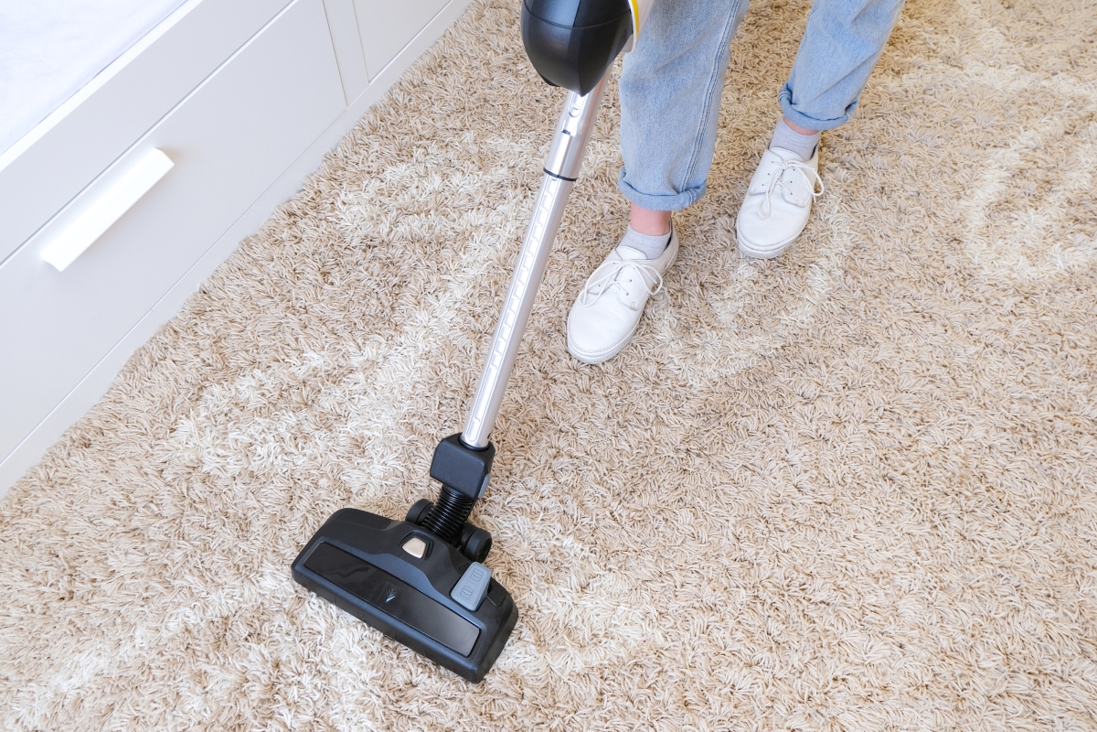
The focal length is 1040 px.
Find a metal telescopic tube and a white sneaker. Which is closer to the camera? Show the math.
Metal telescopic tube: at (533, 260), depth ≈ 104.6 cm
White sneaker: at (615, 301), depth ≈ 133.3 cm
Depths: 104.6 < 133.3
Answer: metal telescopic tube
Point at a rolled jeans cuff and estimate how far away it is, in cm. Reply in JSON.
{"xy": [659, 198], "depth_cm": 124.6}
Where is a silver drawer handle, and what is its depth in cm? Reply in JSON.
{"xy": [106, 209], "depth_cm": 117.1}
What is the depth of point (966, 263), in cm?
142.0
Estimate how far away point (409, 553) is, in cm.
110.4
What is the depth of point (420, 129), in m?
1.537
